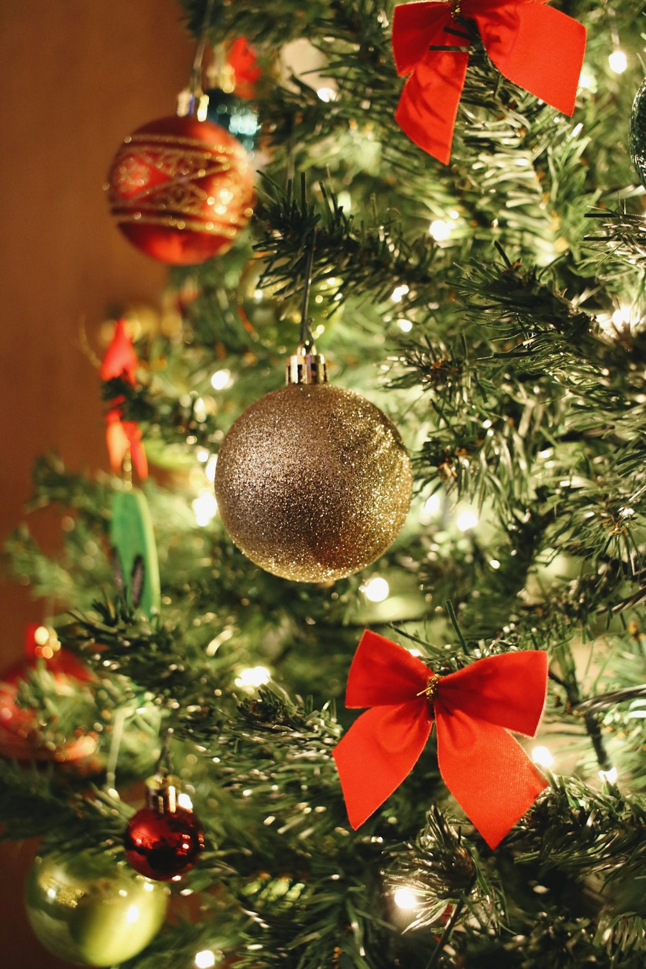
Which is at a greater distance from the camera, the green ornament seen at <135, 550> or the red bow seen at <458, 732>?
green ornament
Could you estimate how far the red glitter ornament seen at <180, 189> is from the camera (m)? Just the number.
0.394
How much distance lies between point <483, 758> and the red bow seen at <458, 732>, point to point (m)? Just the number.
0.010
How far is the green ornament seen at <135, 550> from the light green bauble seen at <93, 908> (m)? Just the number.
0.135
Seen from the camera, which is farther off, the gold glitter ornament seen at <312, 479> or the light green bauble?
light green bauble
how far away is point <538, 246> from the camera in this shot
(Unit: m) Just the number.
0.331
What's the as-the-crow-flies distance from the red glitter ornament seen at <180, 189> to the gold glitter ornament seen at <312, 479> (m)? Just the number.
0.157
Where along the depth axis is point <420, 263>, counting from the camera (m)? Just the number.
0.339
